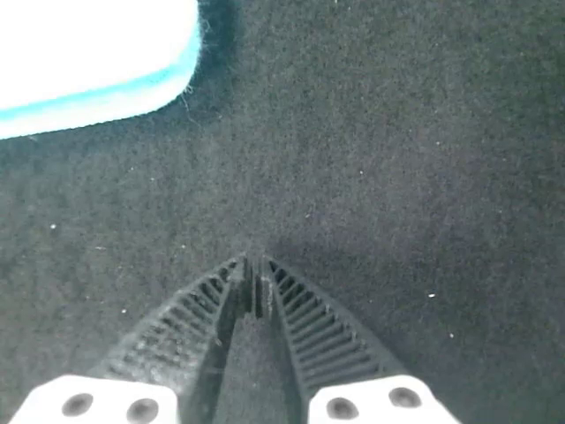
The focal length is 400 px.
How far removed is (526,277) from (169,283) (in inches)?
5.19

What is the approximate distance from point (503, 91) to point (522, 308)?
0.263 feet

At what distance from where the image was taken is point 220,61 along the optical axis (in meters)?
0.156

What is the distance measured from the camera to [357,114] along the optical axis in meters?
0.152

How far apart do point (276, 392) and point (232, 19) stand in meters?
0.146

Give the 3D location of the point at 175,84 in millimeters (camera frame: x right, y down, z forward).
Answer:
(-43, -48, 151)

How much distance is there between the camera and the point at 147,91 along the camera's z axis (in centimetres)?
14.8

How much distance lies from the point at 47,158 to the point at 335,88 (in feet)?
0.382

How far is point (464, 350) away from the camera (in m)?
0.144

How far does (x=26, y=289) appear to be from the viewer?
6.12 inches

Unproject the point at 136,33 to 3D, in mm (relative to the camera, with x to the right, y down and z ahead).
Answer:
(-56, -66, 147)

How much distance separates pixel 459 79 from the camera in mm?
151

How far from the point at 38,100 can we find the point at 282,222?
0.102 meters

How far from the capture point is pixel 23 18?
15.2cm

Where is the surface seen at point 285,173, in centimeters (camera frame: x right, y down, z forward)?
(-0.1, -1.5, 15.2)

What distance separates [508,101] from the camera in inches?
5.88

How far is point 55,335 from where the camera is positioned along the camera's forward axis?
0.154 m

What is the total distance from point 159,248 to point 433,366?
0.364 ft
